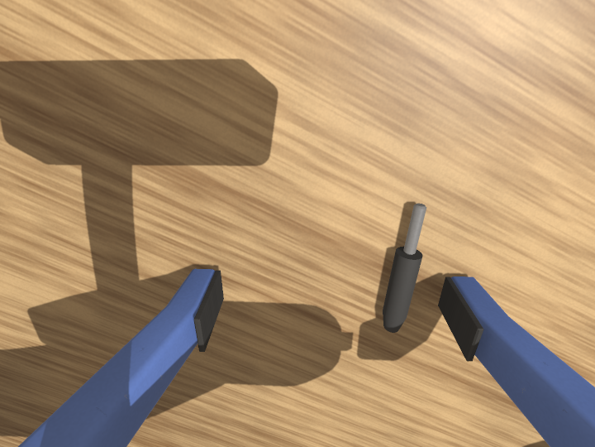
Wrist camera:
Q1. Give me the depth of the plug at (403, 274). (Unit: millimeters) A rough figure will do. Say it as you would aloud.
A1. One hundred thirteen millimetres.

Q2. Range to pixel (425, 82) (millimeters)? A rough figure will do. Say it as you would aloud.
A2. Ninety-five millimetres.

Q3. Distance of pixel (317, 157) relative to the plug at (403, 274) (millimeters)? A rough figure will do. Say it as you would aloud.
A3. Fifty millimetres.

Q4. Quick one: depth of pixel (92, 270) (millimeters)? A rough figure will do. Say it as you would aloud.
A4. One hundred twenty-nine millimetres.

